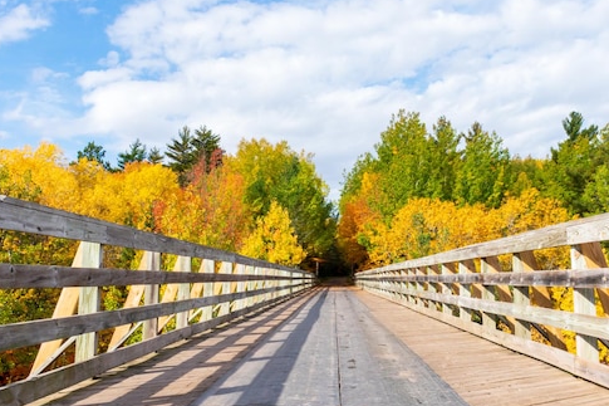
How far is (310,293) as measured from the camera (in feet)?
87.1

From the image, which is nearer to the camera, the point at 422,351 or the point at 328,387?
the point at 328,387

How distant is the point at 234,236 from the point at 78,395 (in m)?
31.6

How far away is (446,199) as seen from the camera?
3593 cm

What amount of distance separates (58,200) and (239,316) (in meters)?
21.5

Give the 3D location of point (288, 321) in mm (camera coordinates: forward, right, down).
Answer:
(8458, -278, 2101)

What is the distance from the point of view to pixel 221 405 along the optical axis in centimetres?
280

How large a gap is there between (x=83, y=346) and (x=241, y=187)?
133ft

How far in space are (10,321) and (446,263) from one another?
47.2ft

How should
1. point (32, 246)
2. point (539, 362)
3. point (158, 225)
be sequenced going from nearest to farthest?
point (539, 362)
point (32, 246)
point (158, 225)

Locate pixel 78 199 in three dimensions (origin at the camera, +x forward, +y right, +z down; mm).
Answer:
(32504, -14978, -266)

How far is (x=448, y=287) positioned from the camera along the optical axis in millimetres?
8601

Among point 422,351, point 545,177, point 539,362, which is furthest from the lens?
point 545,177

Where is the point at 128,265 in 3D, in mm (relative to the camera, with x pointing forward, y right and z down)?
(23208, -8349, 2991)

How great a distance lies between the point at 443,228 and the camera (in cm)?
2265

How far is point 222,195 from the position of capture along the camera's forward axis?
35606mm

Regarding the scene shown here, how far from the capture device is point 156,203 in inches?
1274

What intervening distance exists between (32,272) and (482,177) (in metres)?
37.2

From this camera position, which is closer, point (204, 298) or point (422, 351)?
point (422, 351)

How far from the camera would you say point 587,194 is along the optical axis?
35287 mm

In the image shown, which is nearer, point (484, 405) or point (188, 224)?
point (484, 405)

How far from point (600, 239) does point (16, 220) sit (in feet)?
12.4

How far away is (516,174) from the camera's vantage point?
1891 inches
